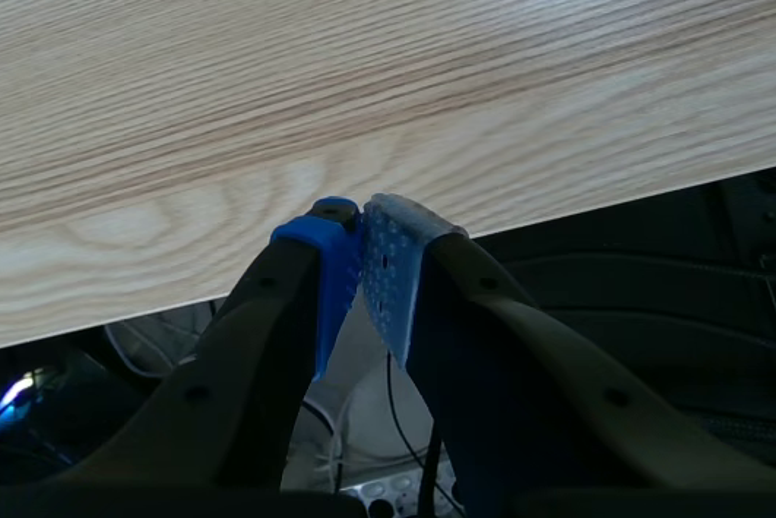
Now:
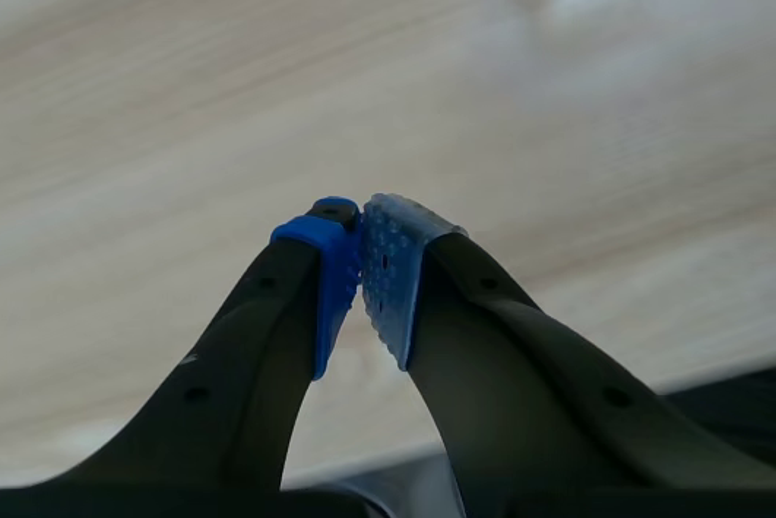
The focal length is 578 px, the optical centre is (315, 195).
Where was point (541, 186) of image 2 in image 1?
[472, 3]
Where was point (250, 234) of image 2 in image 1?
[165, 47]
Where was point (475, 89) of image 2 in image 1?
out of view
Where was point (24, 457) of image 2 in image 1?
out of view
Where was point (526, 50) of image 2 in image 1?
out of view
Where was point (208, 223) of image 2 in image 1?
[121, 34]
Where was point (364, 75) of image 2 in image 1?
out of view
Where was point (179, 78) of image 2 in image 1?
out of view
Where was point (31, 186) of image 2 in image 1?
out of view
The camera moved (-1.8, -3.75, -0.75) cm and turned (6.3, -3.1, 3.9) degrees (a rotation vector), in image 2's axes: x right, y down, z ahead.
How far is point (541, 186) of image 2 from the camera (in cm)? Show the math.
Same point in image 1: (472, 3)
Lens distortion: small
With the camera's turn undone = (472, 3) rotated by (-6.3, 3.1, -3.9) degrees = (490, 58)
Parallax in y = 58 - 186 = -128 px
Pixels from centre = 58 - 195 = -137 px
Depth = (focal length * move down - pixels from centre * move ahead) / parallax = (578 * (-3.75) - (-137) * (-0.75)) / (-128) = (-2167.5 - 102.75) / (-128) = -2270.25 / (-128) = 17.7 cm
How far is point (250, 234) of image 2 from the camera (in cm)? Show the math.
Same point in image 1: (165, 47)
Lens distortion: small
With the camera's turn undone = (165, 47) rotated by (-6.3, 3.1, -3.9) degrees = (193, 124)
Parallax in y = 124 - 234 = -110 px
Pixels from centre = 124 - 195 = -71 px
Depth = (focal length * move down - pixels from centre * move ahead) / parallax = (578 * (-3.75) - (-71) * (-0.75)) / (-110) = (-2167.5 - 53.25) / (-110) = -2220.75 / (-110) = 20.2 cm
